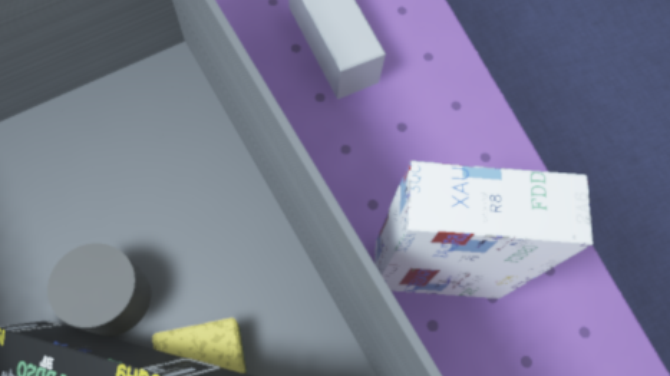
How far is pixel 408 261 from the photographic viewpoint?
0.38 metres

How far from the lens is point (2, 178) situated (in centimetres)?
48.0

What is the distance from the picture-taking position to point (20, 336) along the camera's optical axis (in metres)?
0.39

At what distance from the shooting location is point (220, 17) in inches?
13.53

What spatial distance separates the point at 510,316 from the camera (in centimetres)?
46.6

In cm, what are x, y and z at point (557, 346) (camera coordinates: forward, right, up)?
(46.0, 16.5, -11.7)

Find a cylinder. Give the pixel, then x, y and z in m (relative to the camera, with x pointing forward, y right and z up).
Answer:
(99, 290), at (0.407, -0.152, -0.066)

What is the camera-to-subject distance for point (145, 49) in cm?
51.1

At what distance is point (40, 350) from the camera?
37.7 cm

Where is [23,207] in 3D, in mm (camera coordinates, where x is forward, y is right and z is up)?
(473, -234, -14)

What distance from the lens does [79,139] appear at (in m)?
0.49

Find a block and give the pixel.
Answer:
(335,27)
